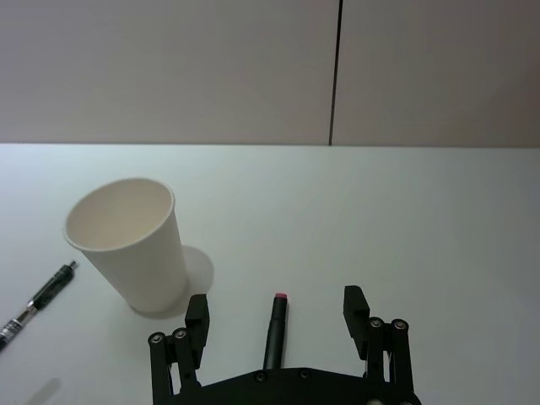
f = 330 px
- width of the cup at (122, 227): 8.3 centimeters
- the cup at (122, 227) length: 12.5 centimeters
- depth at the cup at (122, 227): 31.2 centimeters
